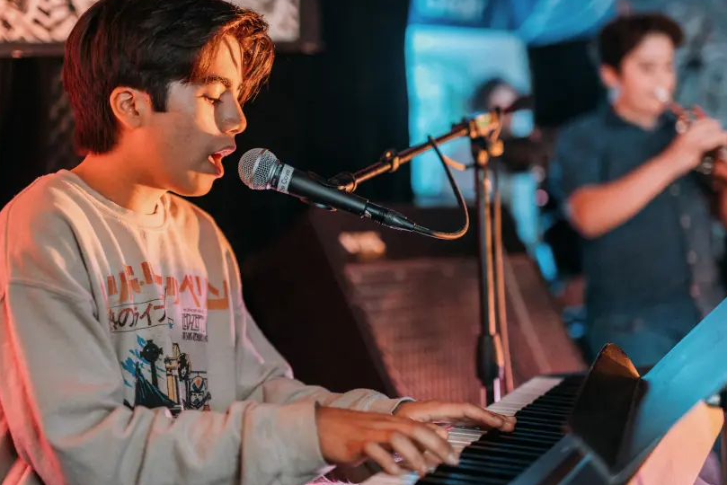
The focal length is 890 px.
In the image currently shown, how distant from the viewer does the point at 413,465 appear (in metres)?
1.14

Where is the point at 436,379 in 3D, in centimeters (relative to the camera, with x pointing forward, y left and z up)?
(259, -21, -40)

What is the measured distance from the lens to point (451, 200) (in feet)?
13.5

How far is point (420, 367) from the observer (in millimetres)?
2556

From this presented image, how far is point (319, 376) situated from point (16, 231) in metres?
1.32

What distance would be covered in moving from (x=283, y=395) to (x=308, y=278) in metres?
0.85

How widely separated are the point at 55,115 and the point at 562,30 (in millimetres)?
2895

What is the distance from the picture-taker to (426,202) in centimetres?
404

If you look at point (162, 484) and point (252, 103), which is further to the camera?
point (252, 103)

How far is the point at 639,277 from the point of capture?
10.4 ft

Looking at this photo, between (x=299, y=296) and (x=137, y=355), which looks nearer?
(x=137, y=355)

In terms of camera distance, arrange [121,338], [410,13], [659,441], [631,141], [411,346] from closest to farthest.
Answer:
[659,441], [121,338], [411,346], [631,141], [410,13]

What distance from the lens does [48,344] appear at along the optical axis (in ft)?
4.23

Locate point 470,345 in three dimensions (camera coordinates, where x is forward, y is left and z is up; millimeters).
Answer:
(2746, -330, -318)

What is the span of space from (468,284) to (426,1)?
72.9 inches

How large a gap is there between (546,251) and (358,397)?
280cm

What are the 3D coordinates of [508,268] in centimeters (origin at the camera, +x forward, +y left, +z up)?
(299, -49, -9)

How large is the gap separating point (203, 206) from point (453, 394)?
3.23 ft

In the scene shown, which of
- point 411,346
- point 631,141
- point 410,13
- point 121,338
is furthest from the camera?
point 410,13

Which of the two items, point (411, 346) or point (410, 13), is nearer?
point (411, 346)

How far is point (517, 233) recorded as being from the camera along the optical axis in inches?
126

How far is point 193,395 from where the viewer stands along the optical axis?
1.63 metres

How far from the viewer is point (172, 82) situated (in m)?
1.55
